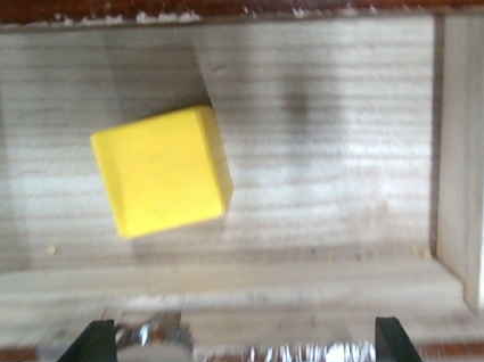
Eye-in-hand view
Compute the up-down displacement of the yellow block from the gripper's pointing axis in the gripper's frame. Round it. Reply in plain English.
In the wrist view, the vertical jog that puts the tool tip in line with the yellow block is 0.05m up.

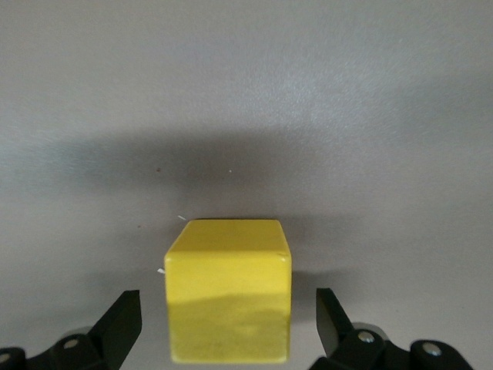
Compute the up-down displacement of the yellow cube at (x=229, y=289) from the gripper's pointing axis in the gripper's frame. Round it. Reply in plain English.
In the wrist view, the vertical jog that puts the tool tip in line with the yellow cube at (x=229, y=289) is 0.02m up.

